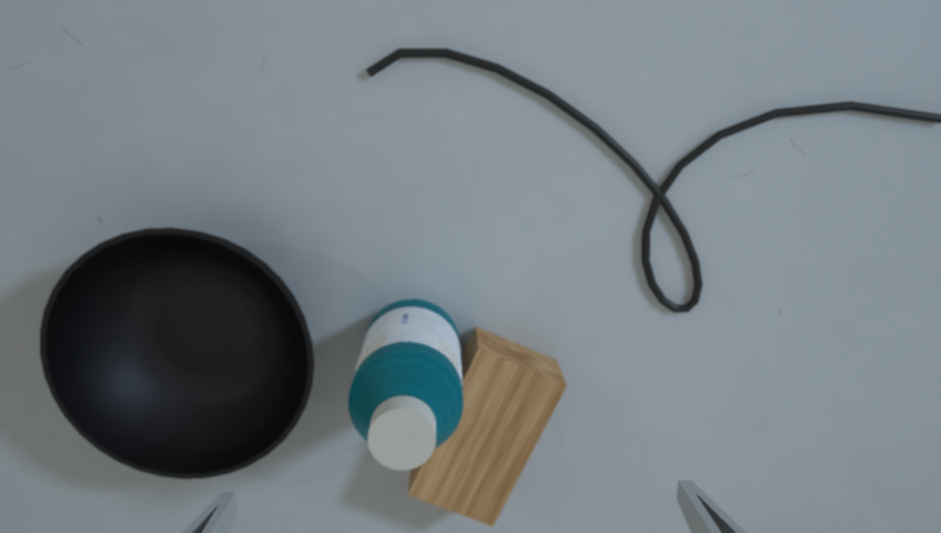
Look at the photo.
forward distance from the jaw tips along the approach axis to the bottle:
162 millimeters
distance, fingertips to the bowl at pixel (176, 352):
307 millimeters
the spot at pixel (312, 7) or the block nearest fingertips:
the block
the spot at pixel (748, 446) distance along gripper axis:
257 millimeters
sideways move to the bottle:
left 22 millimeters
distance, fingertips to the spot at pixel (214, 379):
301 millimeters
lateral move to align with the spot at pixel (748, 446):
right 184 millimeters
